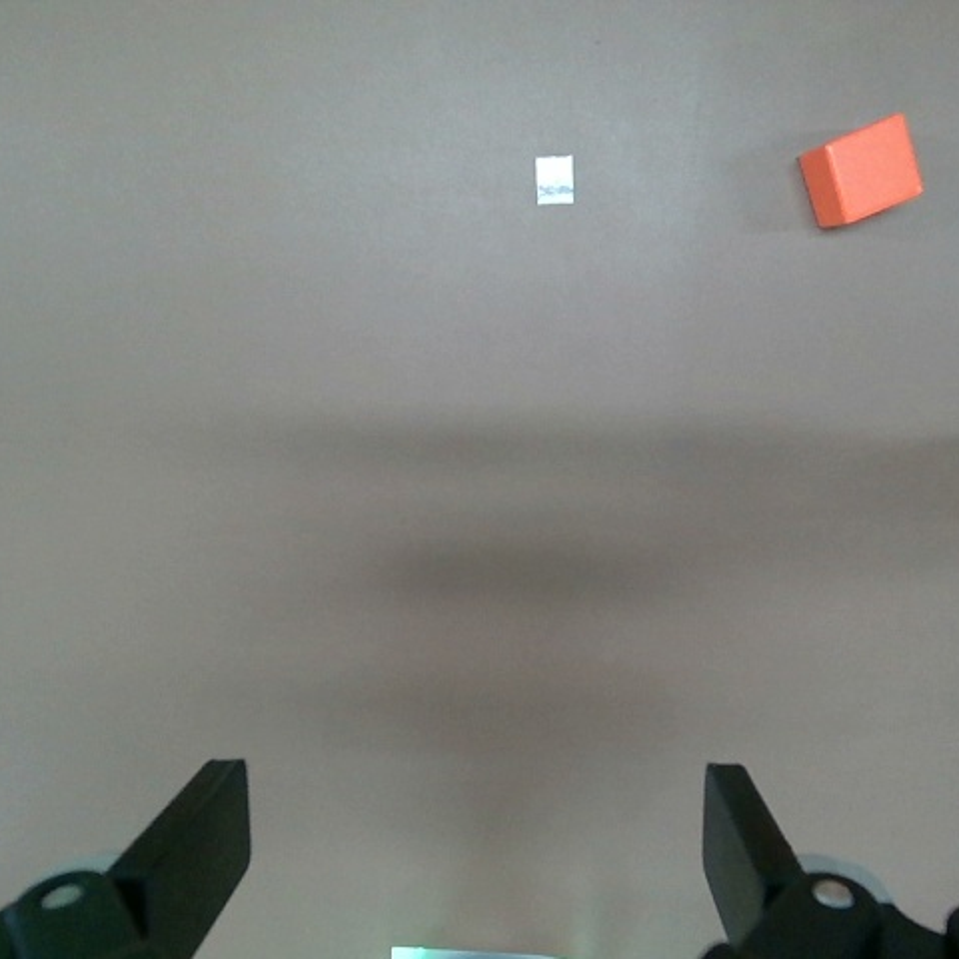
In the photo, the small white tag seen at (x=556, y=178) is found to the right of the gripper.
